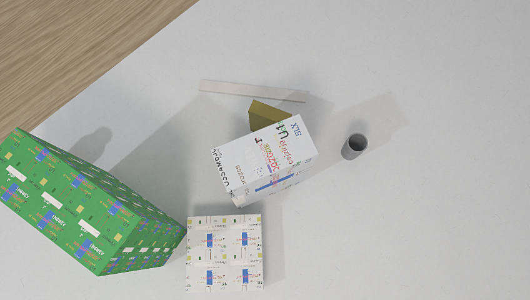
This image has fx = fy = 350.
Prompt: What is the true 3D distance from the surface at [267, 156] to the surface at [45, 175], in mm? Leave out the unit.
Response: 241

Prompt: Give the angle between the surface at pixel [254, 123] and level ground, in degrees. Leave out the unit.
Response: 90

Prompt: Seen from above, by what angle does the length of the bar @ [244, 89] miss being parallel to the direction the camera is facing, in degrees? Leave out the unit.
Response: 83

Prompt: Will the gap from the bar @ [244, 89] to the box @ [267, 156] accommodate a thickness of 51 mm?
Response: yep

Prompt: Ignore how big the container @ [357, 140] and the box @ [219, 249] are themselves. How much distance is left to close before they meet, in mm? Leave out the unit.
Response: 173

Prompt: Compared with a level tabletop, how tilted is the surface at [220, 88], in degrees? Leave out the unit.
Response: 1

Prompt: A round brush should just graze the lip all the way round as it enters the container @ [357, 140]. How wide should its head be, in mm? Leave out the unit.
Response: 29

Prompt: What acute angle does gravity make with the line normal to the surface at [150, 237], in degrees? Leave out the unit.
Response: 90

